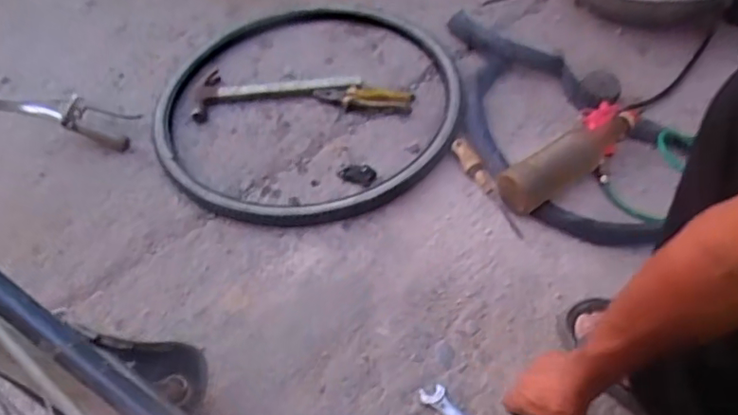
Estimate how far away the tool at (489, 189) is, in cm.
92.6
